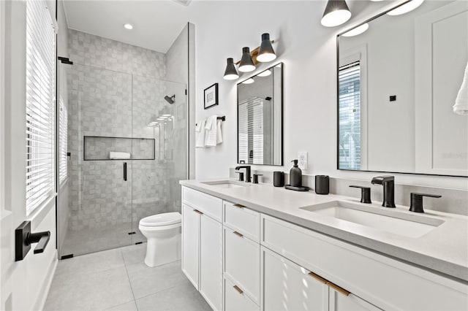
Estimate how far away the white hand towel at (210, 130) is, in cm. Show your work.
Edges: (210, 116), (210, 146)
Actual size: about 34.7 cm
Size in the image = 146 - 116 = 30 px
Focal length: about 230 px
Depth = focal length * actual size / size in the image = 230 * 34.7 / 30 = 266.0 cm
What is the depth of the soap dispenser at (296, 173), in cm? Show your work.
Edges: (295, 159), (295, 187)
Actual size: about 18.7 cm
Size in the image = 187 - 159 = 28 px
Depth = focal length * actual size / size in the image = 230 * 18.7 / 28 = 153.6 cm
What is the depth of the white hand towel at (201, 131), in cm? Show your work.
Edges: (200, 120), (199, 147)
Actual size: about 34.1 cm
Size in the image = sqrt((200 - 199)^2 + (147 - 120)^2) = 27 px
Depth = focal length * actual size / size in the image = 230 * 34.1 / 27 = 290.5 cm
